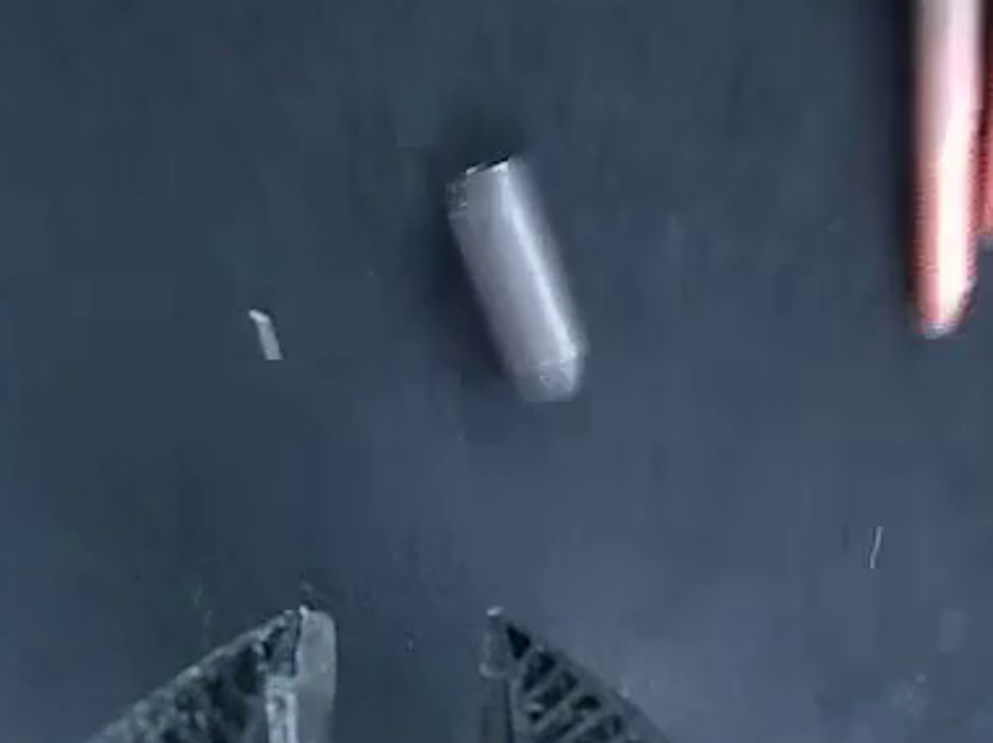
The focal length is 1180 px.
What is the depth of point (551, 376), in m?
0.223
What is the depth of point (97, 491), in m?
0.238
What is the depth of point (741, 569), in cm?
23.4
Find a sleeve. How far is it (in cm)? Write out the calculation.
Pixel: (519, 277)
Edges: (478, 165), (562, 401)
Size in pixels = sqrt((562 - 478)^2 + (401 - 165)^2) = 251 px
Physical size: about 4.7 cm
Distance from the camera = focal length * physical size / size in pixels = 1180 * 4.7 / 251 = 22.1 cm
